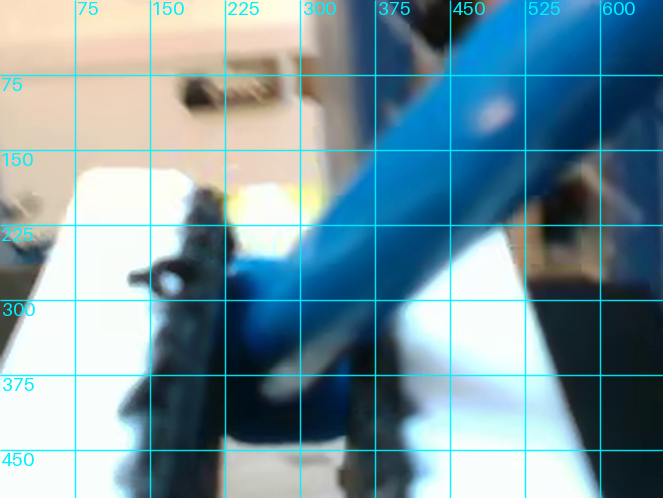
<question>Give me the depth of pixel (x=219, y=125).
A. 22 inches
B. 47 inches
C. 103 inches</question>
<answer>C</answer>
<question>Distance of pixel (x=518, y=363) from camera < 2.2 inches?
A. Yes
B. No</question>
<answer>B</answer>
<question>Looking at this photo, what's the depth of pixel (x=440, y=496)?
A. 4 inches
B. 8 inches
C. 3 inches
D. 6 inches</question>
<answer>C</answer>
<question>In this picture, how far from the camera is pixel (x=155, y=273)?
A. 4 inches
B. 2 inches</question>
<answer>A</answer>
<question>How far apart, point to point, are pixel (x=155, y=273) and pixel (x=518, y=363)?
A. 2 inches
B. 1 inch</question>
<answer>B</answer>
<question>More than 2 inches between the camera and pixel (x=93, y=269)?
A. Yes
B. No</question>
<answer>A</answer>
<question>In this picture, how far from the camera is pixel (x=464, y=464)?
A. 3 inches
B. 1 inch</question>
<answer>A</answer>
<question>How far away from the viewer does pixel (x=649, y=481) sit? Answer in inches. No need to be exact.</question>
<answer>3 inches</answer>
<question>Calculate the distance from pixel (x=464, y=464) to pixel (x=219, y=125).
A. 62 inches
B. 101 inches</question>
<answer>B</answer>
